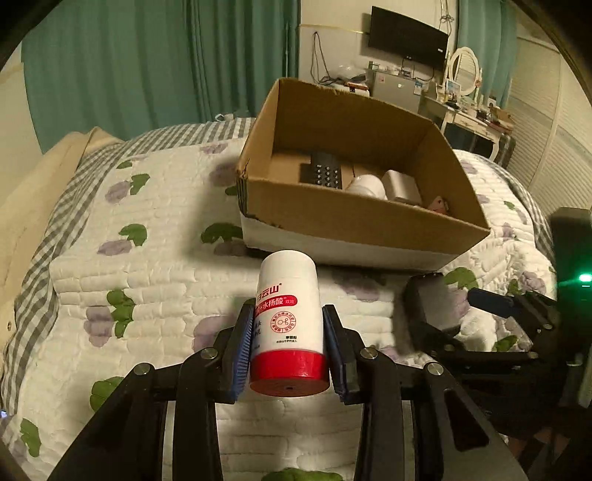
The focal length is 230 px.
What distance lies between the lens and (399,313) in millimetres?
186

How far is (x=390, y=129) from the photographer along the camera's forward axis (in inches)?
9.70

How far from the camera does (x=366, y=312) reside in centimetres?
17.6

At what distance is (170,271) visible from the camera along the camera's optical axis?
16.4 centimetres

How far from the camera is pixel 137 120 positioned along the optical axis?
0.915 meters

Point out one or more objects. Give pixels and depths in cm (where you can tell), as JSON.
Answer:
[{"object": "red cap", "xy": [289, 371], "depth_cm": 7.4}, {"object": "white block", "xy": [402, 186], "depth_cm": 25.3}, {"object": "cardboard box", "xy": [332, 222], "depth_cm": 14.8}, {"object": "black remote", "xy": [323, 171], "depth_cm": 25.2}, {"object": "TV", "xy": [407, 37]}]

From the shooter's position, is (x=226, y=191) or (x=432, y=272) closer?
(x=432, y=272)

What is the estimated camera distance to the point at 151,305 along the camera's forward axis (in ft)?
0.494

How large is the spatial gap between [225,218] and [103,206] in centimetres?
18.3

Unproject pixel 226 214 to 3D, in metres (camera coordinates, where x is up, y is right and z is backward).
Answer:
(0.042, -0.065, -0.237)

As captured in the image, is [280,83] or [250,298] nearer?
[250,298]

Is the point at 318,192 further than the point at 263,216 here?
No

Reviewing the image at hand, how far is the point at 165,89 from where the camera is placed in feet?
3.544

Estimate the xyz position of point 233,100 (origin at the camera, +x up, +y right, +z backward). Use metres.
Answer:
(1.338, -0.474, -1.639)

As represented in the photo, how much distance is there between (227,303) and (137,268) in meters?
0.090

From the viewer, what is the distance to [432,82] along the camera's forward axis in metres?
1.213

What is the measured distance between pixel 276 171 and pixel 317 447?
0.281 m

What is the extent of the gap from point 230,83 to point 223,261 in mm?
2035
